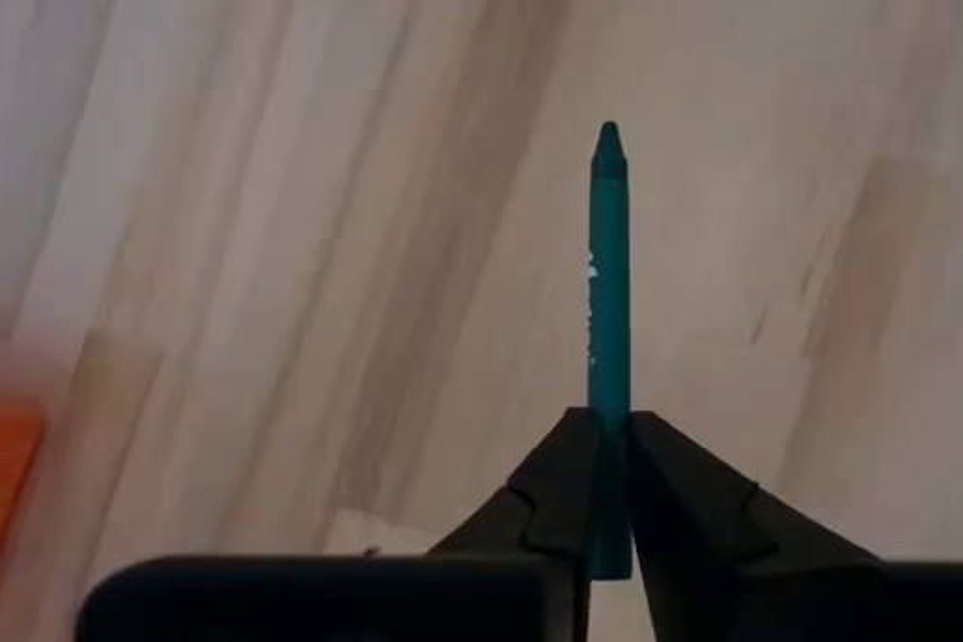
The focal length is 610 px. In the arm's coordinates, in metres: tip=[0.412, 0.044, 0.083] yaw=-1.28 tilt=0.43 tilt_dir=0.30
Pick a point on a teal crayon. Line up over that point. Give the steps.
Teal crayon: pixel (609, 364)
Spot straight below the gripper: (597, 423)
Offset right in the picture: about -0.002 m
Offset up in the picture: about 0.014 m
Picture right, in the arm's axes = (cos(yaw), sin(yaw)) = (cos(-1.28), sin(-1.28)) = (0.287, -0.958)
Picture up, in the arm's axes = (-sin(yaw), cos(yaw)) = (0.958, 0.287)
Move = offset right * picture right + offset up * picture up = -0.002 * (0.287, -0.958) + 0.014 * (0.958, 0.287) = (0.013, 0.006) m
Goal = tip + move = (0.412, 0.044) + (0.013, 0.006) = (0.425, 0.050) m
Distance to move = sqrt(0.013^2 + 0.006^2) = 0.014 m
Lined up before moving (within 0.02 m)? 0.014 < 0.02, so yes
